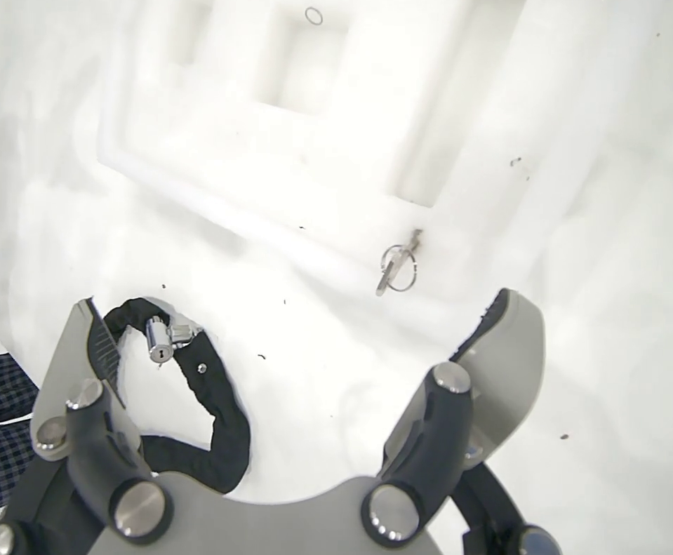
Question: Estimate how far from the lens the surface at column 222, row 24 is. A rough figure will do.
Answer: 194 millimeters.

Question: How much further away from here is the surface at column 46, row 328 than the surface at column 224, row 537? A rough figure will do.
Answer: 361 millimeters.

Question: please estimate depth for the surface at column 580, row 23
A rough figure will do.
Answer: 130 millimeters.

Question: Quick check: how far is the surface at column 46, row 328 from the surface at column 353, row 95? A rough figure will do.
Answer: 511 millimeters.

Question: Where along the depth axis is the surface at column 353, row 95, counting from the camera? A rough figure will do.
Answer: 172 millimeters.

